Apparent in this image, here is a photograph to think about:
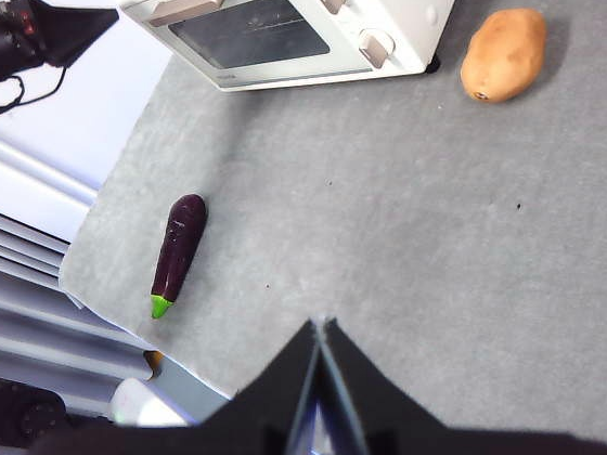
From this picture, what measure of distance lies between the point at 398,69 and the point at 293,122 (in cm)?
18.2

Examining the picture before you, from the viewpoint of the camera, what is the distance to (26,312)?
151.5 cm

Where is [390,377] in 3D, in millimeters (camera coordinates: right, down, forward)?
(75, 129, 413)

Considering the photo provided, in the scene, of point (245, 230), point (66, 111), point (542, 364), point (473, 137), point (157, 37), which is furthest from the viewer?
point (66, 111)

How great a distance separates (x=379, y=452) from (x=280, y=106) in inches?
25.64

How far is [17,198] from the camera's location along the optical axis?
143.4 centimetres

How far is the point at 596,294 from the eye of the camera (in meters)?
0.34

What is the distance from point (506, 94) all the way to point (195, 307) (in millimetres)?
426

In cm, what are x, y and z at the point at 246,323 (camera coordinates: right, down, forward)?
(-6.4, 10.8, 55.0)

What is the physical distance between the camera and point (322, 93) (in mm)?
639

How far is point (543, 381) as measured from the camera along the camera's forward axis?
33.8 cm

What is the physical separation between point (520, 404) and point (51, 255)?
1.50 metres

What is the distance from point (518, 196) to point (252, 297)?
30.5 centimetres

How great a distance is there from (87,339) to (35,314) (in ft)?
0.68

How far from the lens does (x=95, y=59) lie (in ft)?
4.99

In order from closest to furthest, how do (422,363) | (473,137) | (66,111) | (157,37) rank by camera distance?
(422,363) < (473,137) < (157,37) < (66,111)

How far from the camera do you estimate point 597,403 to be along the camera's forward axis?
31.3 centimetres

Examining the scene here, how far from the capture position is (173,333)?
2.038 ft

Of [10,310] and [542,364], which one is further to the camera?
[10,310]

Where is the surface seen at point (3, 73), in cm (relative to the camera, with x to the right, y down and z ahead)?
(-28.8, -14.8, 48.6)

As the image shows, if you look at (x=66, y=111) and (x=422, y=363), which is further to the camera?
(x=66, y=111)

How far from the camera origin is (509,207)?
41.0 centimetres
